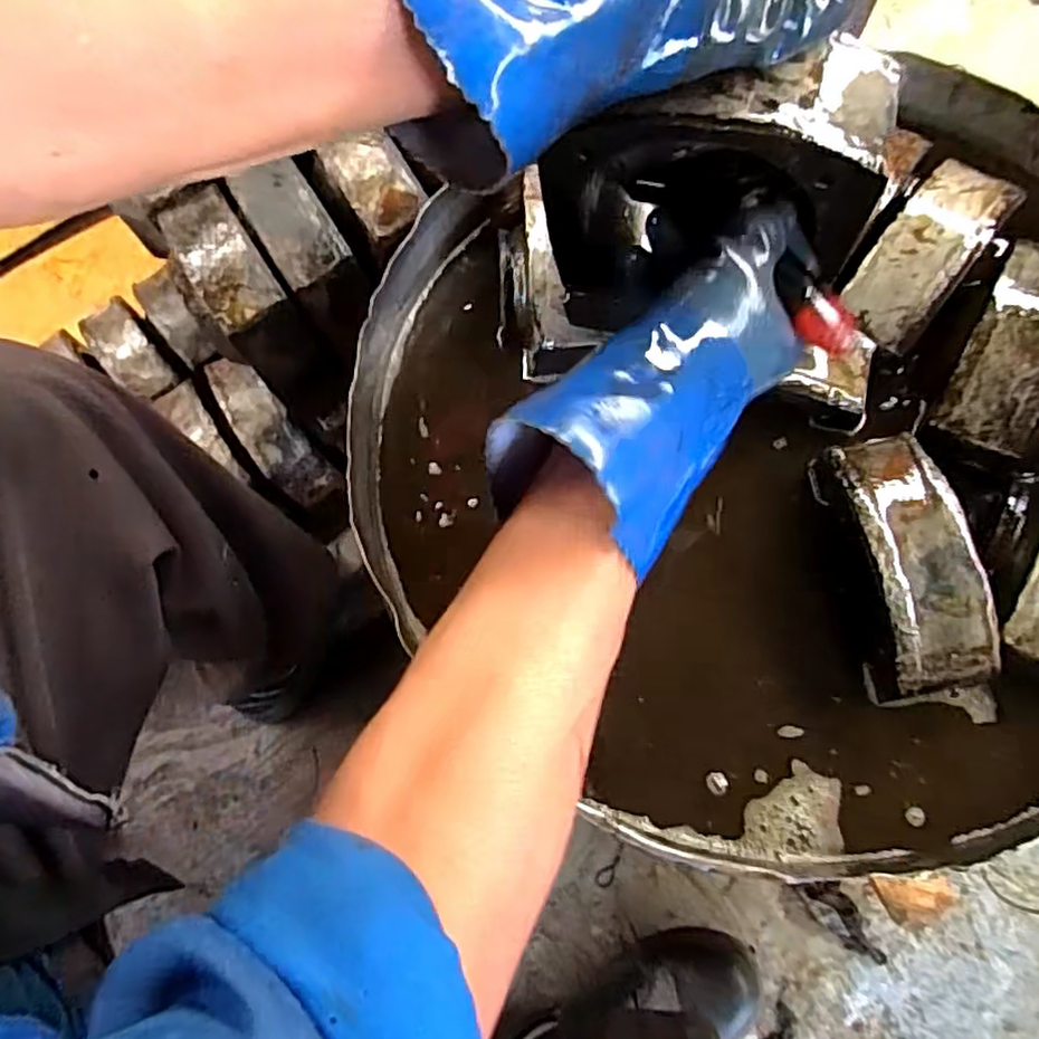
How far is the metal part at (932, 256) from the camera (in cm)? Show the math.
Opposite edges: (996, 178), (871, 340)
True span ≈ 14.5 cm
Span in the image = √((996 - 871)² + (340 - 178)²) = 205 px
Focal length ≈ 720 px
Distance = focal length × true span / span in the image = 720 × 14.5 / 205 = 50.9 cm
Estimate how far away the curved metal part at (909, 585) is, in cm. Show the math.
Opposite edges: (895, 435), (975, 721)
True span ≈ 18.4 cm
Span in the image = √((975 - 895)² + (721 - 435)²) = 297 px
Distance = focal length × true span / span in the image = 720 × 18.4 / 297 = 44.6 cm
